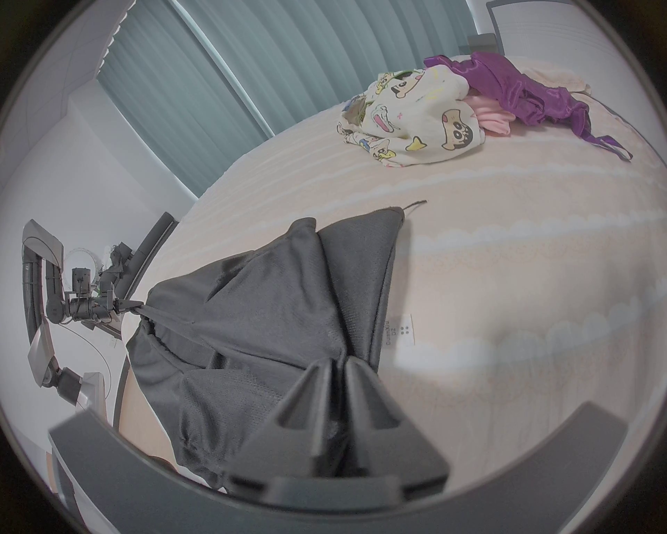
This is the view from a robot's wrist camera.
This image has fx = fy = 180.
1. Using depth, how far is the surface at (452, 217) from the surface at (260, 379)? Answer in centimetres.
19 cm
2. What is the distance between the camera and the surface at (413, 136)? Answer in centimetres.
15 cm
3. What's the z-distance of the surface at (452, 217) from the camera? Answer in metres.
0.12 m
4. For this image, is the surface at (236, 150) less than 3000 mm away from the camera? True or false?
true
